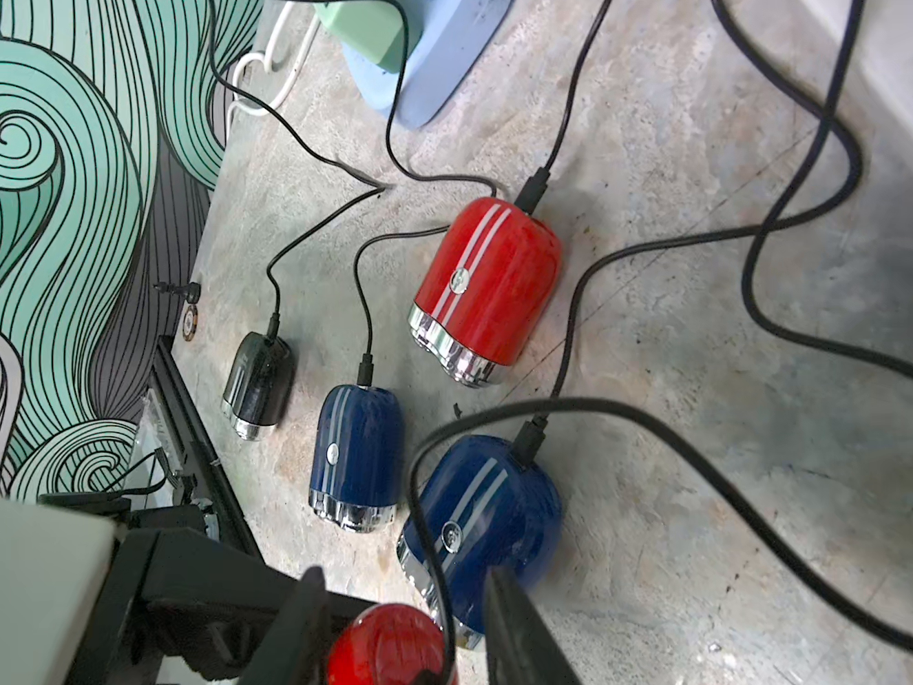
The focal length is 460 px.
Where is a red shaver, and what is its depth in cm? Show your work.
Pixel: (484, 294)
Endpoints: (431, 263), (536, 320)
Apparent span = √((536 - 431)² + (320 - 263)²) = 119 px
True span ≈ 4.9 cm
Distance from the camera = focal length × true span / apparent span = 460 × 4.9 / 119 = 18.9 cm
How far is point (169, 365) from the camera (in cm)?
57.7
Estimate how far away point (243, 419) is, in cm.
33.7
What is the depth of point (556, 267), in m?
0.18
